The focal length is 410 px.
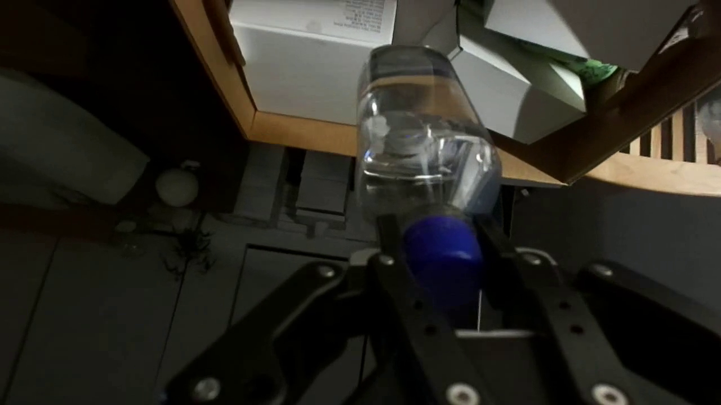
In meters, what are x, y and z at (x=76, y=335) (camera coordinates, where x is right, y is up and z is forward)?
(-2.099, -0.970, 3.025)

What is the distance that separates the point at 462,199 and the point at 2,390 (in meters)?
4.01

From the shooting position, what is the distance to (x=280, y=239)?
319.9 cm

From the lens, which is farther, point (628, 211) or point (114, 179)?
point (114, 179)

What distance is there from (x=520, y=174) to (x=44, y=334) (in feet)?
12.16

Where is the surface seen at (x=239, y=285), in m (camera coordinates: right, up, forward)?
(-0.936, -0.624, 3.131)

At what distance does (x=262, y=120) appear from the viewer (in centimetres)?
48.7

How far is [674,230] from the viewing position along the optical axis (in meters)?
1.26

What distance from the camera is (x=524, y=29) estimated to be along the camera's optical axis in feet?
1.07

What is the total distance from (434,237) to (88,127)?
2.42 m

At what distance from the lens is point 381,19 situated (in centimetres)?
35.8

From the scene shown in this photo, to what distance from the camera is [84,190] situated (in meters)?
2.36

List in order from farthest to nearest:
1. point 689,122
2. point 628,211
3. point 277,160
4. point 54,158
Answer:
point 277,160, point 54,158, point 628,211, point 689,122

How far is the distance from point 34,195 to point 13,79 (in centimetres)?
170.6

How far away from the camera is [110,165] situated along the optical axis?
2318mm

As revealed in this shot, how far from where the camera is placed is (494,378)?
83 mm

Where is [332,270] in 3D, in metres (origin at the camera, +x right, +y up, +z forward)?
(-0.009, -0.019, 0.120)

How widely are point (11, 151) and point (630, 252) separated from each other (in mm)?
2577

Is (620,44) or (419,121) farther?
(620,44)

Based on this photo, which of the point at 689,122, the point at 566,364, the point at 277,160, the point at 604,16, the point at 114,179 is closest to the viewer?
the point at 566,364

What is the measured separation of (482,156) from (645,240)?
4.717ft

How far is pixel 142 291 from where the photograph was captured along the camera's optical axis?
308.1 cm

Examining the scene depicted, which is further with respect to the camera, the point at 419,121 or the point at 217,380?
the point at 419,121
